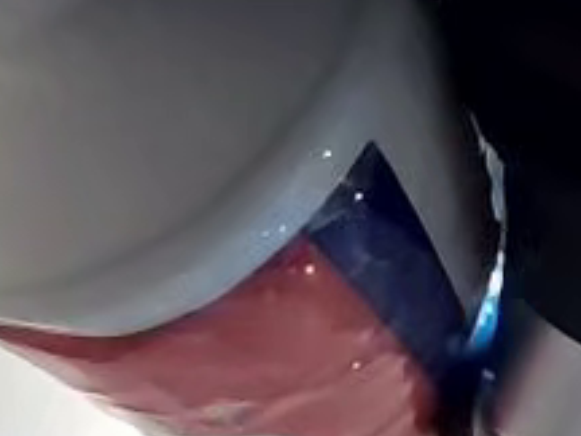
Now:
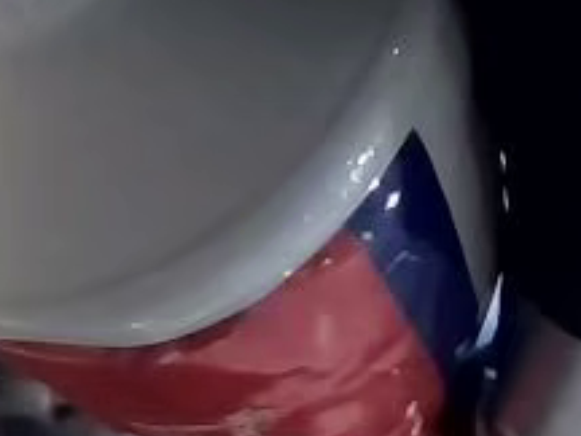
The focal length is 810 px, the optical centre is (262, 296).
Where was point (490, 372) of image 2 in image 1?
on the gripper
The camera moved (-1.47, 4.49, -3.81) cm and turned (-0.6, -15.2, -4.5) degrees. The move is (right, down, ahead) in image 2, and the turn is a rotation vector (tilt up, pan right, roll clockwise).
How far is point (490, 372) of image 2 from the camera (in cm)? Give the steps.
In image 1: it moves with the camera, so can't triangulate
Estimated depth ≈ 9.9 cm
